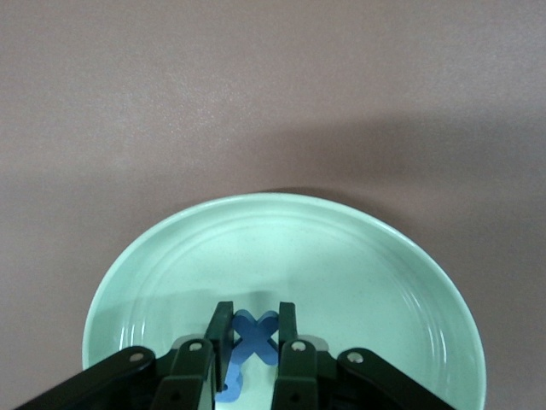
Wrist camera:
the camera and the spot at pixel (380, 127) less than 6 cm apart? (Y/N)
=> N
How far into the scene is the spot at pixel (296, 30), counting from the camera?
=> Depth: 15.2 cm.
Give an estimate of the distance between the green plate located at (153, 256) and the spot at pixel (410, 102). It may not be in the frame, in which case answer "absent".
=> My estimate is 14.7 cm.
